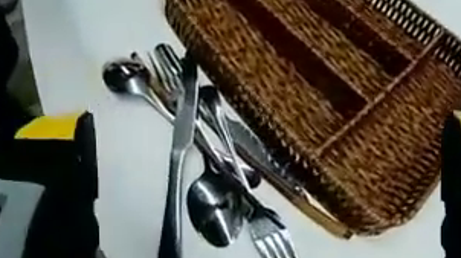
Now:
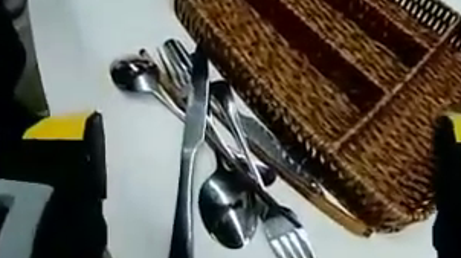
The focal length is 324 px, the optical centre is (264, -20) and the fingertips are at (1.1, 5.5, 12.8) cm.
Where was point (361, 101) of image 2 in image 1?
[343, 109]
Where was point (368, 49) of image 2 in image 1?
[353, 58]
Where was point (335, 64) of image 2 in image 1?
[319, 72]
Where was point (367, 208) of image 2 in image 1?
[347, 211]
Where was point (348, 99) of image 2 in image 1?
[332, 107]
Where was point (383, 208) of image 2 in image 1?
[363, 212]
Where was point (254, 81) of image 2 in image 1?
[241, 87]
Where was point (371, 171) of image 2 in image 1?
[353, 176]
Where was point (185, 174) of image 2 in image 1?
[174, 176]
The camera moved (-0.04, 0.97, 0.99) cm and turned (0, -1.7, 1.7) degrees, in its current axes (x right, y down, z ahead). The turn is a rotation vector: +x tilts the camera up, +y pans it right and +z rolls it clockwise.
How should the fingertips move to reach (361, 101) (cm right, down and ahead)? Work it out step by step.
Same point in image 1: (343, 109)
Lens distortion: too large to triangulate
Depth ≈ 28.5 cm
Right of the camera ≈ 9.3 cm
Down from the camera ≈ 11.6 cm
Offset = (right, down, depth) − fingertips = (9.3, 11.6, 28.5) − (1.1, 5.5, 12.8) = (8.2, 6.1, 15.7) cm
Between the fingers? no
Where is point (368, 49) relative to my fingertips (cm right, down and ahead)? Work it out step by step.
Same point in image 1: (353, 58)
Lens distortion: small
With the camera's turn undone = (353, 58) rotated by (0, 1.7, -1.7) degrees = (366, 56)
Parallax in y = 56 − 49 = 7 px, too small to triangulate
Depth ≈ 35.0 cm
Right of the camera ≈ 11.9 cm
Down from the camera ≈ 7.9 cm
Offset = (right, down, depth) − fingertips = (11.9, 7.9, 35.0) − (1.1, 5.5, 12.8) = (10.8, 2.4, 22.2) cm
Between the fingers? no
